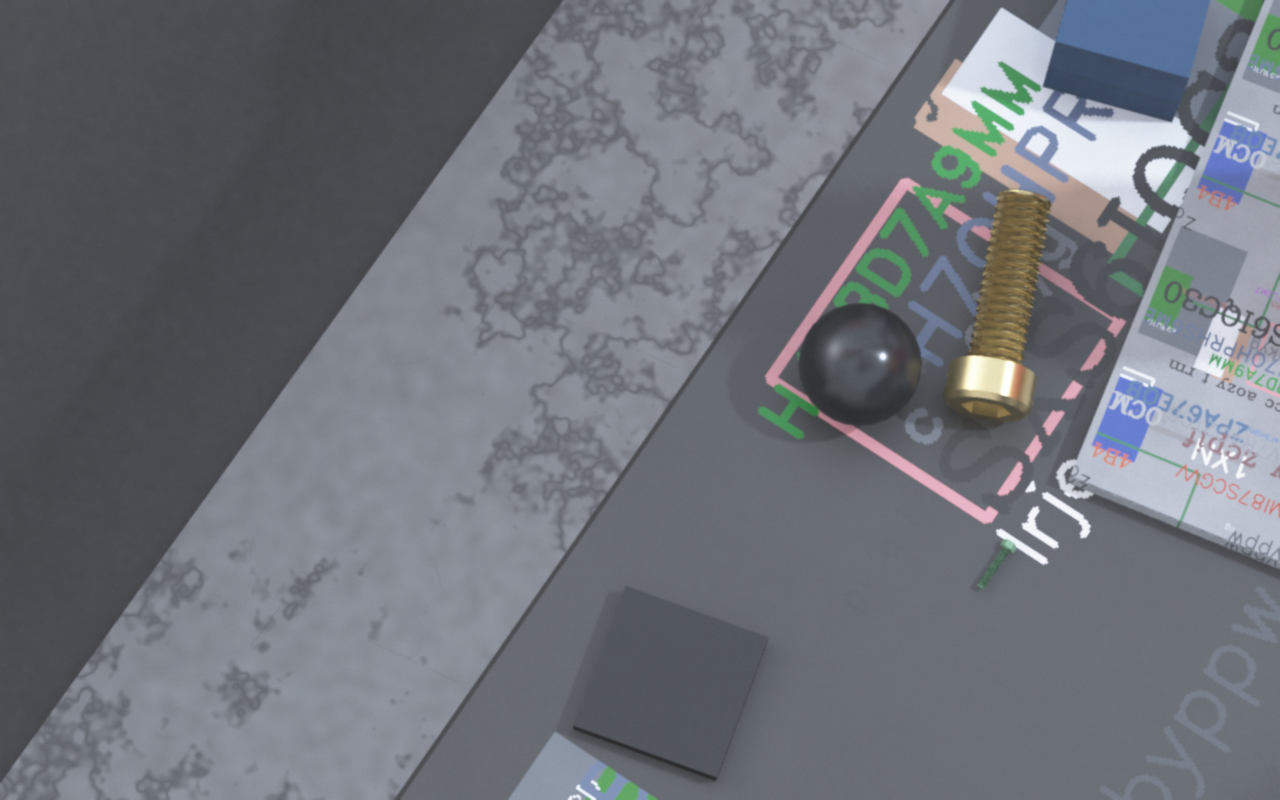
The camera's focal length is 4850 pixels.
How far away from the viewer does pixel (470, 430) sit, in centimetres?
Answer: 250
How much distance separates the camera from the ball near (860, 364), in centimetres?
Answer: 166
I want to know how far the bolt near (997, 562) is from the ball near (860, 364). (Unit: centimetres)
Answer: 9
